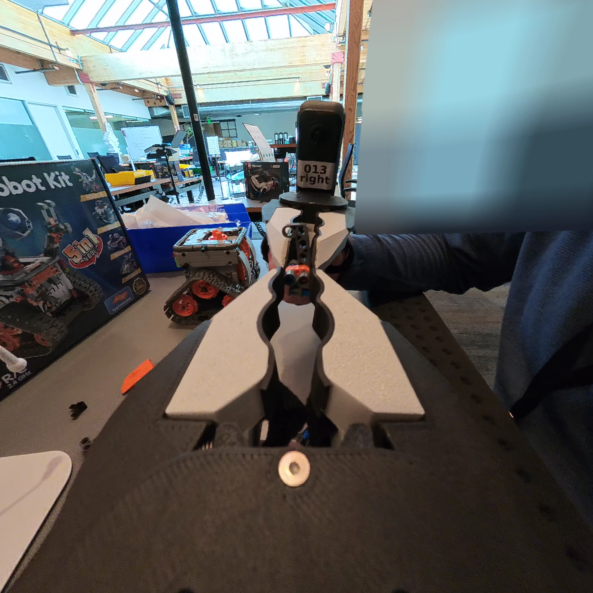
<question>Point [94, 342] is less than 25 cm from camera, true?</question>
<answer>no</answer>
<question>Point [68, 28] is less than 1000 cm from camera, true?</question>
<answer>yes</answer>
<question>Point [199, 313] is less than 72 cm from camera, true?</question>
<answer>yes</answer>
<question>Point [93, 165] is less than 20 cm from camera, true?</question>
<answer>no</answer>
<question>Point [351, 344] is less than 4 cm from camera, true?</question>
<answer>no</answer>
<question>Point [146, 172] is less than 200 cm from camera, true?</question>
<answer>no</answer>
